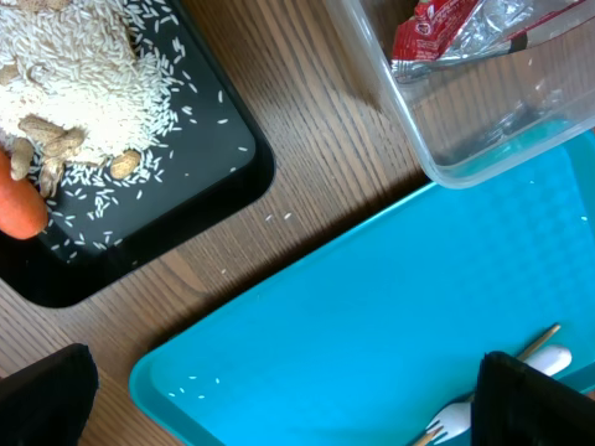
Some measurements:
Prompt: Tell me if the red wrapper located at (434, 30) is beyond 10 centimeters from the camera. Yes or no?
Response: Yes.

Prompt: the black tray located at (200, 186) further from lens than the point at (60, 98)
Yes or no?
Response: Yes.

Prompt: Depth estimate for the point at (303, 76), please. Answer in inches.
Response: Approximately 10 inches.

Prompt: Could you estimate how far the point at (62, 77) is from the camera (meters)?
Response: Approximately 0.22 meters.

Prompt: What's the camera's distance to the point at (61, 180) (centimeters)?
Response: Approximately 26 centimeters.

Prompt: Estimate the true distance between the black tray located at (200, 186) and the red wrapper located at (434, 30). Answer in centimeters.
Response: Approximately 17 centimeters.

